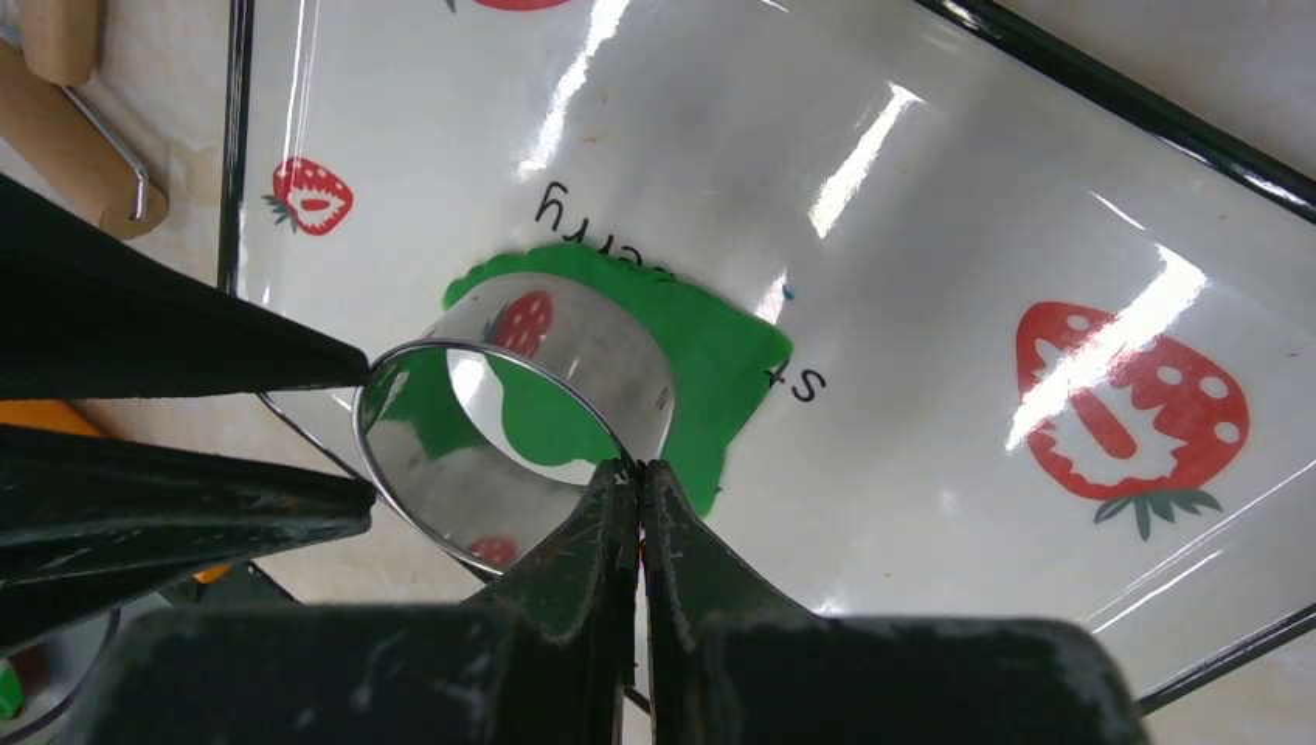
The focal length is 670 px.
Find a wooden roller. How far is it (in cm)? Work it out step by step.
Position in the image: (47, 131)
Endpoints: (38, 173), (91, 121)
Size in the image = sqrt((91 - 38)**2 + (173 - 121)**2) = 74 px
Actual size ~ 3.2 cm
Distance from the camera = focal length * actual size / size in the image = 670 * 3.2 / 74 = 29.0 cm
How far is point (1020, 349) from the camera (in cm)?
17.2
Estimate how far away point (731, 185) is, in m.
0.189
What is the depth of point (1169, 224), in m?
0.149
